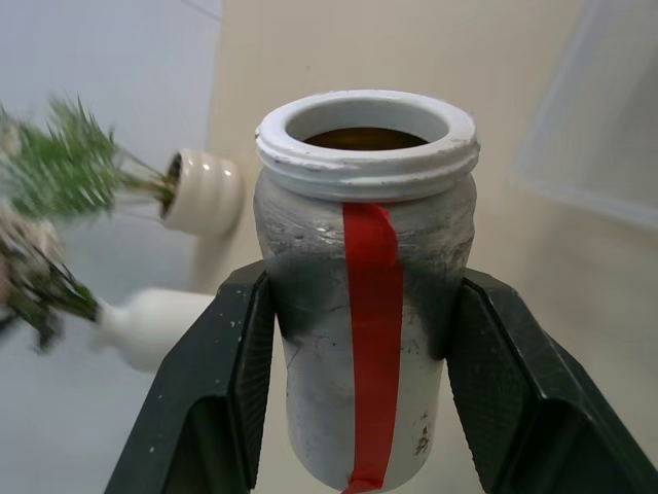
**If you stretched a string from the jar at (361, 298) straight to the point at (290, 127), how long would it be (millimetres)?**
Looks like 36 mm.

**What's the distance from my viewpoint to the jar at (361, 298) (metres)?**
Its depth is about 0.070 m.

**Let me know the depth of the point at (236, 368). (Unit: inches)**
The depth is 2.5 in.

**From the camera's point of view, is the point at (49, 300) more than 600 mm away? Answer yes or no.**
no

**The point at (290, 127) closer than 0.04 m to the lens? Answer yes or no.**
no

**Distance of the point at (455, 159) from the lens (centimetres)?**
About 6.5 cm from the camera.

